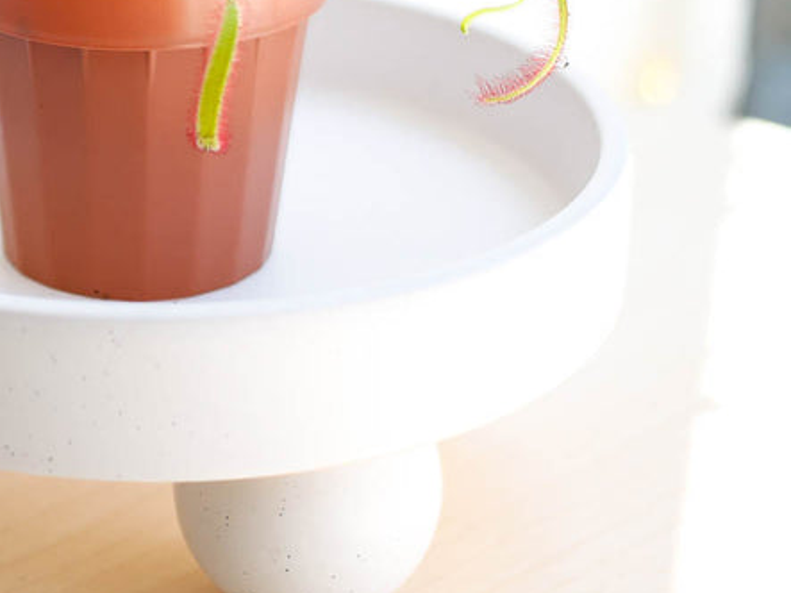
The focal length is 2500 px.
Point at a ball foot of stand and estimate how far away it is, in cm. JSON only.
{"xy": [315, 534], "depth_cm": 53.0}
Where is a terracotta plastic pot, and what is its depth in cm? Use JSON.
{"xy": [133, 91], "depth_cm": 54.4}
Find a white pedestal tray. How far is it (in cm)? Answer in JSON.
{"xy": [213, 377], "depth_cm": 49.3}
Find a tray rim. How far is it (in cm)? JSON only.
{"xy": [145, 311], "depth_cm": 49.5}
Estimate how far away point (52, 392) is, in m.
0.497
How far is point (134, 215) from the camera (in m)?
0.555
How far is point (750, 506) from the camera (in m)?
0.592
